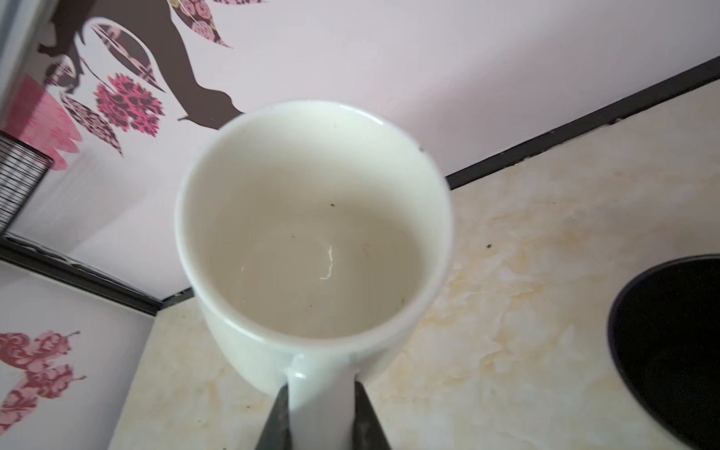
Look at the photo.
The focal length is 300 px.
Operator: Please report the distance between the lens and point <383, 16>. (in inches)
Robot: About 12.1 in.
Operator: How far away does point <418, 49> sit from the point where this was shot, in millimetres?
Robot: About 331 mm.
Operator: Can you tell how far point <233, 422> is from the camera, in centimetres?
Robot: About 40.6 cm.
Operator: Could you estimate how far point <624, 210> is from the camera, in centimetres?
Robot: About 29.4 cm.
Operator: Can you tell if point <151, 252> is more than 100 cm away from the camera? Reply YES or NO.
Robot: NO.
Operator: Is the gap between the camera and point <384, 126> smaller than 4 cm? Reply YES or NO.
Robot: NO.
